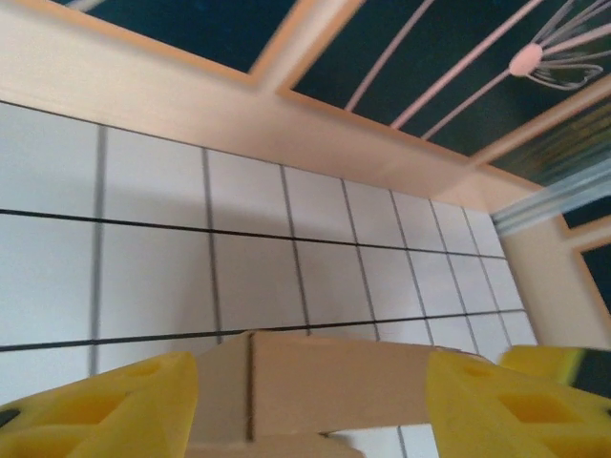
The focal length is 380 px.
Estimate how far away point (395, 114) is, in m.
0.413
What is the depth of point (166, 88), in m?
0.326
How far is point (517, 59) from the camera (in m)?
0.365
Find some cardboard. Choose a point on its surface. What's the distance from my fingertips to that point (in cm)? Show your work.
Where the fingertips would meet: at (309, 368), depth: about 9.4 cm
Cardboard: at (268, 384), depth: about 18.6 cm
Forward = object depth - fingertip depth = 18.6 - 9.4 = 9.2 cm
Right of the fingertips: about -1.9 cm
Down from the fingertips: about 4.1 cm
Distance = sqrt(forward^2 + right^2 + down^2) = sqrt(9.2^2 + (-1.9)^2 + 4.1^2) = 10.2 cm
